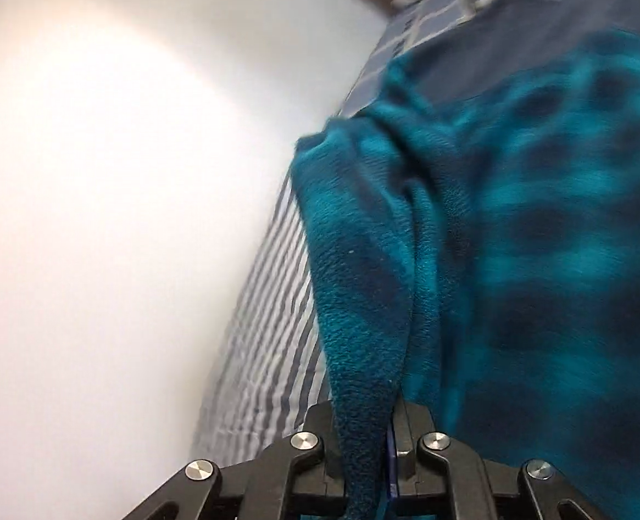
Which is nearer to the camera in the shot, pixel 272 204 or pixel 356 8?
pixel 272 204

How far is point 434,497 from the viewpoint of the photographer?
59mm

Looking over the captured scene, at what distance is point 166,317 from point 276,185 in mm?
280

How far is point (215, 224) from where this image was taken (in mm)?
504

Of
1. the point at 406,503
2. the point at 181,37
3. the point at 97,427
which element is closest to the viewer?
the point at 406,503

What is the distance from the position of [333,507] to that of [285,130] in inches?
24.13

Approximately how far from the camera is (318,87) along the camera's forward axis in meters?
0.652

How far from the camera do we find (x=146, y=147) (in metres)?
0.453

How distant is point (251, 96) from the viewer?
1.849 feet

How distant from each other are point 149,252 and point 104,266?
7.1cm

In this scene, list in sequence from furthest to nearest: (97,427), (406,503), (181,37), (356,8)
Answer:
(356,8), (181,37), (97,427), (406,503)

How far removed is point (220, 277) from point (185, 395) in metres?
0.183

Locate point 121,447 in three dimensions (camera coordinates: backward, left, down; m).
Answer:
(-0.369, 0.297, 0.258)

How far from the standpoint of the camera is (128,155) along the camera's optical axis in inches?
17.20

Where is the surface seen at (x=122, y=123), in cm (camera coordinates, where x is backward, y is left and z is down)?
(-43.2, 31.2, -21.4)

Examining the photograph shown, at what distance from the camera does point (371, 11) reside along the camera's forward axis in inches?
31.45

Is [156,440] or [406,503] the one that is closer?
[406,503]

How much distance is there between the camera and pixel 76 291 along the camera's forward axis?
375mm

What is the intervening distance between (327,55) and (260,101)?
0.795 feet

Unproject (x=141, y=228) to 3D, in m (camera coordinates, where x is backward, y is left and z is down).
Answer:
(-0.442, 0.260, -0.049)

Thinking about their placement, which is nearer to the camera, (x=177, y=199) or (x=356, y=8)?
(x=177, y=199)

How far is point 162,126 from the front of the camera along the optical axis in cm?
46.9

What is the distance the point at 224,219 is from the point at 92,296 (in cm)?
23.4
